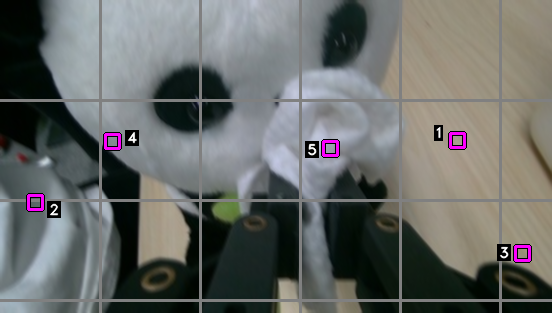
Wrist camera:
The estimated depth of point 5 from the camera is 0.09 m.
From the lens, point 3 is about 0.20 m away.
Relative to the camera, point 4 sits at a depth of 0.11 m.
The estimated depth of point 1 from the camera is 0.25 m.
